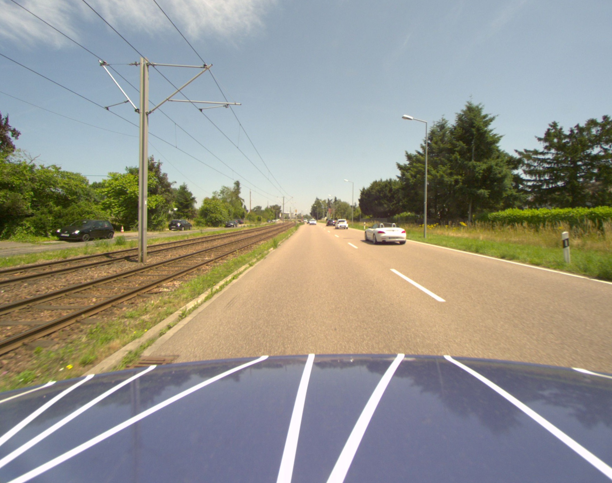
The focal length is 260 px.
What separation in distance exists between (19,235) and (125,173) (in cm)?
1449

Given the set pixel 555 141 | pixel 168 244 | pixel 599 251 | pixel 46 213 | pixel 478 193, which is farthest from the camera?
pixel 555 141

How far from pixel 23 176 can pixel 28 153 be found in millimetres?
3611

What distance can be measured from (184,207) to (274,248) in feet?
166

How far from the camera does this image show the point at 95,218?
21.1m

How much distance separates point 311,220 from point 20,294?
65.1 metres

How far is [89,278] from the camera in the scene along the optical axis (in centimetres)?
785

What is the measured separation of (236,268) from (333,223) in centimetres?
4600

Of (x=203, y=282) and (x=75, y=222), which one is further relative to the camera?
(x=75, y=222)

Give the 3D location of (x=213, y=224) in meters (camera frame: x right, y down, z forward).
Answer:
(-16.50, -3.23, 47.51)

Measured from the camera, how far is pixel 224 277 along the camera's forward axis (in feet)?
25.4

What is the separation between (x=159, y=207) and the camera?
29920 mm

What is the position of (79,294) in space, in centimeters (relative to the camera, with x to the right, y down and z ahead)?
(-504, 115, 612)

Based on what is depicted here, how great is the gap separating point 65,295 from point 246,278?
3.86 meters

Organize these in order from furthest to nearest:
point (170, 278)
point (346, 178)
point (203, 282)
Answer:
1. point (346, 178)
2. point (170, 278)
3. point (203, 282)

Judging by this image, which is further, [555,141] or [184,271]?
[555,141]

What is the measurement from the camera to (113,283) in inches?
281

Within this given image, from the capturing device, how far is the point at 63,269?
30.5ft

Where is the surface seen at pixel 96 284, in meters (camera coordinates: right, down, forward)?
(-5.55, 1.11, 7.28)

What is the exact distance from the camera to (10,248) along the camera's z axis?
49.3 feet

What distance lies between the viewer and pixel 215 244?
56.3ft

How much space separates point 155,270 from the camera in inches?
353
